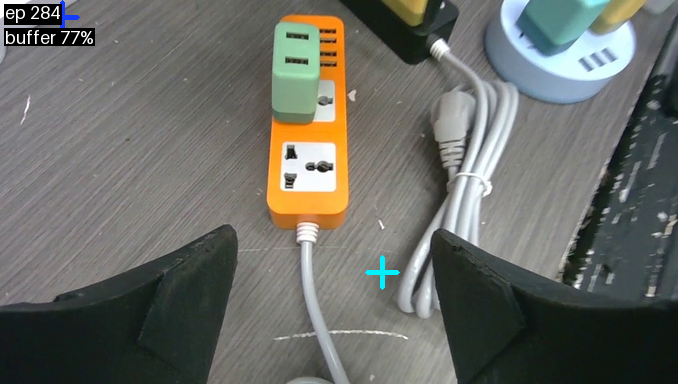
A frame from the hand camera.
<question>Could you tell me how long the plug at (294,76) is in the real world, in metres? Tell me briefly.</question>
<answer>End to end, the plug at (294,76) spans about 0.056 m.</answer>
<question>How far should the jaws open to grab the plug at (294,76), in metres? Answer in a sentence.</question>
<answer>The real-world width of the plug at (294,76) is close to 0.025 m.</answer>
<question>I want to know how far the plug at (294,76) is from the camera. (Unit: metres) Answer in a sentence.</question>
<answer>The image puts the plug at (294,76) at a depth of 0.182 m.</answer>
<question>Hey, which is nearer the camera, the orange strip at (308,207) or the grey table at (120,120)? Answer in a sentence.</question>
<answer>Measured from the camera, the closer of the orange strip at (308,207) and the grey table at (120,120) is the orange strip.</answer>
